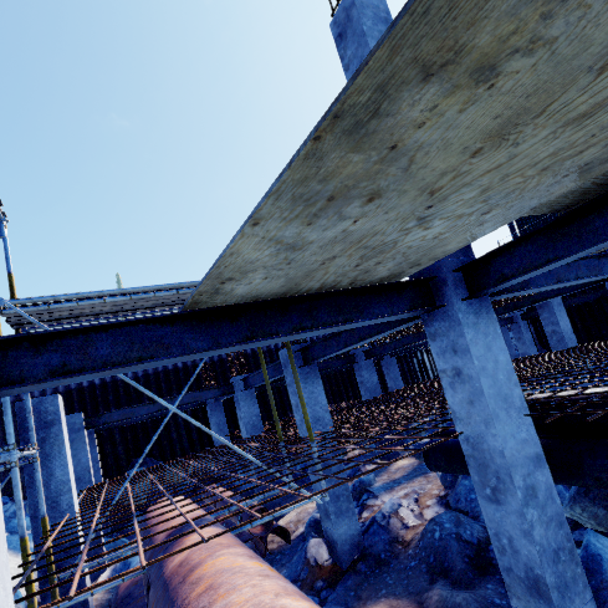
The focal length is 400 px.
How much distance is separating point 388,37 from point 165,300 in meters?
6.80

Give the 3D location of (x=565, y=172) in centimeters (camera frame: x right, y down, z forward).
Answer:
(169, -85, 252)

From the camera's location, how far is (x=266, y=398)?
23.5 meters

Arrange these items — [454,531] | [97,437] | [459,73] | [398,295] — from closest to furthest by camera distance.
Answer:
[459,73] → [398,295] → [454,531] → [97,437]

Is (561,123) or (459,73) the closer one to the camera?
(459,73)

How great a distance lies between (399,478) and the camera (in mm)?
11897

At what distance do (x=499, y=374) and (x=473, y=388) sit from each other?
0.36 metres

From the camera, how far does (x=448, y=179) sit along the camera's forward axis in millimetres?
2194

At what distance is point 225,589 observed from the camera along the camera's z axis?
10.4 feet

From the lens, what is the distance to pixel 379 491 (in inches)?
435

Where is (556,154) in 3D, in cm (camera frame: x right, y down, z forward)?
(144, -85, 223)

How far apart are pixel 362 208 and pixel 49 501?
23.7 feet

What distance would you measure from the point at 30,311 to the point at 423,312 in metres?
5.78

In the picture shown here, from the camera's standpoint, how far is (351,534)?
27.2 feet

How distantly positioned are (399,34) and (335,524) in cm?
891

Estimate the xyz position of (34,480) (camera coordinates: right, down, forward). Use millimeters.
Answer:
(-4342, 2868, 6555)

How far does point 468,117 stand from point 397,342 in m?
12.5

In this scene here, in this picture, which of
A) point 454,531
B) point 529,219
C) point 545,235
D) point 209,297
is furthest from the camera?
point 529,219

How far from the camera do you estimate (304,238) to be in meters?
2.50

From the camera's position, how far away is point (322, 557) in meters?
8.47

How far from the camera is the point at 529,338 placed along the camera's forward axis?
19.9 meters

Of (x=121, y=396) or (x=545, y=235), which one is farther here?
(x=121, y=396)

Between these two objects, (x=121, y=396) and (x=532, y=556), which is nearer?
(x=532, y=556)
